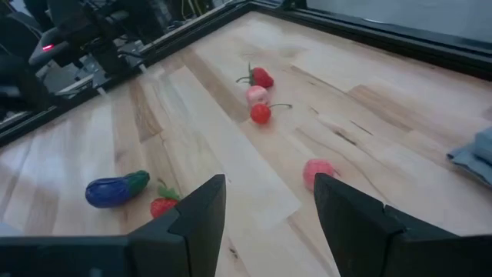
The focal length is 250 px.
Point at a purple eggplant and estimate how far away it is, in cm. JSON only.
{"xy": [115, 191], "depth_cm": 28.2}
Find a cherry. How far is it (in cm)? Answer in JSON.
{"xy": [261, 114], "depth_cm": 30.4}
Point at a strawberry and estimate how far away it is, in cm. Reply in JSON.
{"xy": [261, 77], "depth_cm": 35.5}
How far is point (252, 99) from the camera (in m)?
0.330
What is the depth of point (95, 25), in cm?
49.7
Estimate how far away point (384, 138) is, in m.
0.242
